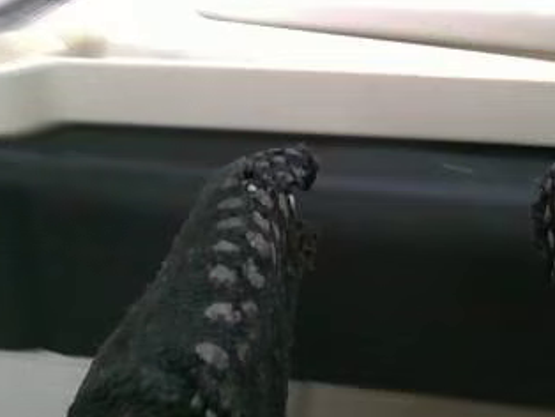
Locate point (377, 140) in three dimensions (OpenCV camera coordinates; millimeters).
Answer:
(46, -31, 322)

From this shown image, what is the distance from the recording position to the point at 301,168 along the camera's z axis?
9.3 cm

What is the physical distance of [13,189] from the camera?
32.0 cm

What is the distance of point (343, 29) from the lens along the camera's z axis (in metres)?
0.333

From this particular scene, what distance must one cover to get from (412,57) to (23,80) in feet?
0.575

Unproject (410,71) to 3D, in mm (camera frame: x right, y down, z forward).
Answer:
(59, -61, 309)

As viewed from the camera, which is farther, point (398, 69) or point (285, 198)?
point (398, 69)

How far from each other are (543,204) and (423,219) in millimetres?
188

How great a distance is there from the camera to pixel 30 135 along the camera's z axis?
0.342 meters

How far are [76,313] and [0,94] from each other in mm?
103

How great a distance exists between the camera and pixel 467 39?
317 mm

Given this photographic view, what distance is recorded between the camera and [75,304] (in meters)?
0.333

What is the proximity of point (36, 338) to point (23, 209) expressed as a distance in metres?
0.064

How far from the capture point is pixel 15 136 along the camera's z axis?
0.340 metres

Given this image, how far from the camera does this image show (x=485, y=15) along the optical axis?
0.313 meters

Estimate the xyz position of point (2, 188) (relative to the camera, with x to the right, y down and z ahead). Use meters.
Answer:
(-0.116, -0.010, 0.321)

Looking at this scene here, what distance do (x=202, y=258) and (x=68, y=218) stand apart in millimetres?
258

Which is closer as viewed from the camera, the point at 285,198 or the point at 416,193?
the point at 285,198

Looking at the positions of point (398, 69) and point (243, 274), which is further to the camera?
point (398, 69)

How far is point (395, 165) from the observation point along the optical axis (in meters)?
0.303

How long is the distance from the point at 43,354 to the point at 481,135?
225mm
